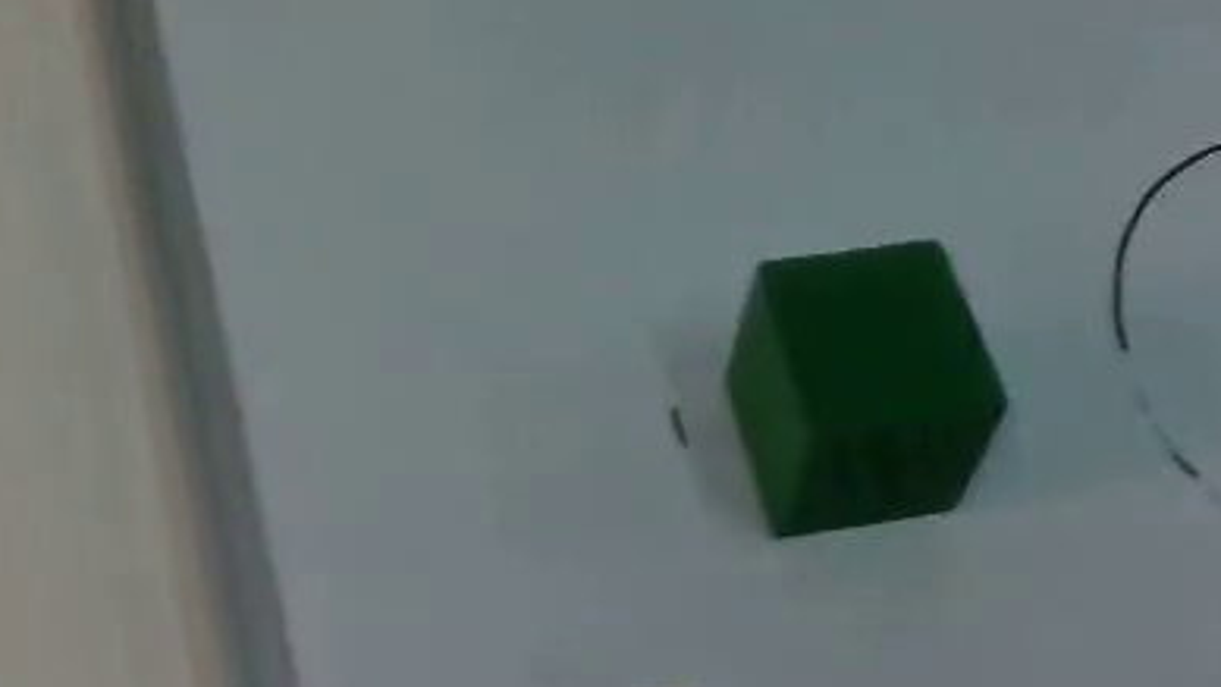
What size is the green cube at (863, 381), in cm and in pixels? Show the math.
Actual size ≈ 6.8 cm
Edge pixels: (844, 252), (885, 521)
Size in the image = √((885 - 844)² + (521 - 252)²) = 272 px
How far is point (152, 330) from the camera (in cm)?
49.2
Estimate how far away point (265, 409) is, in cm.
47.8
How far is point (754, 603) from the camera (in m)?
0.461
